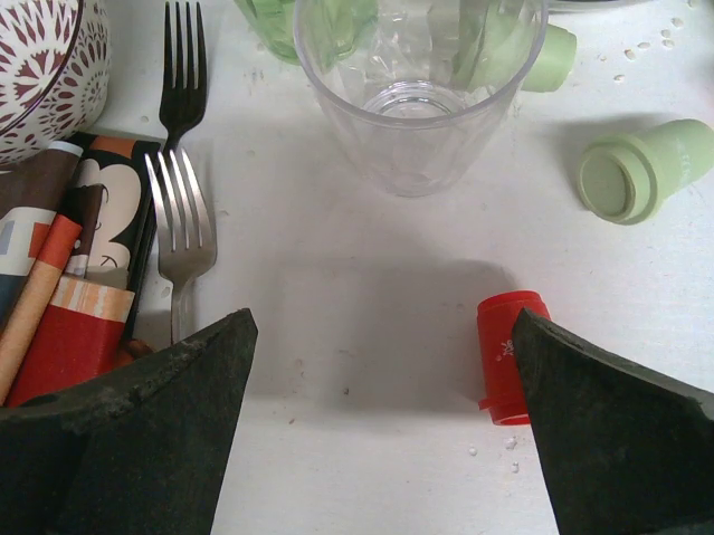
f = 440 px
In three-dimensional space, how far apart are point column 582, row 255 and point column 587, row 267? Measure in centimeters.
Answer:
0.5 centimeters or so.
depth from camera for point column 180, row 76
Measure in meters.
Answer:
Roughly 0.217 meters from the viewpoint.
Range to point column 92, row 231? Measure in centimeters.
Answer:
The depth is 18.8 centimeters.
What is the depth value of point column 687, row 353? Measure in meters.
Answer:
It's 0.162 meters away.
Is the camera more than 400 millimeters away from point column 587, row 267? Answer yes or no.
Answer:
no
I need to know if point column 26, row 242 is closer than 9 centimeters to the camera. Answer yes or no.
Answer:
no
